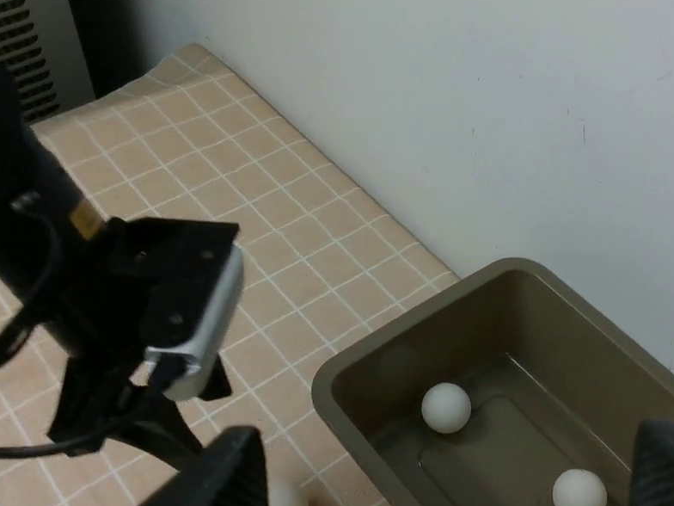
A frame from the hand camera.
**Question:** Which is further off, the surface at (58, 250) or the surface at (45, 374)?
**Answer:** surface at (45, 374)

**Question:** Distance, the surface at (499, 219) to the surface at (403, 276) in centimetres? Just the number.
**Answer:** 12.7

**Question:** Please estimate how far the surface at (45, 374) lies from the surface at (236, 269). Answer in centimetres. Just the number.
**Answer:** 34.1

**Question:** Work out how far the surface at (236, 269) is from the camera's viewpoint. Answer in centimetres. Just the number.
**Answer:** 40.1

**Question:** which one is more distant the surface at (403, 276) or the surface at (49, 194)
**Answer:** surface at (403, 276)

**Question:** Say which is more distant from the camera: the surface at (150, 283) or the surface at (499, 219).
**Answer:** surface at (499, 219)

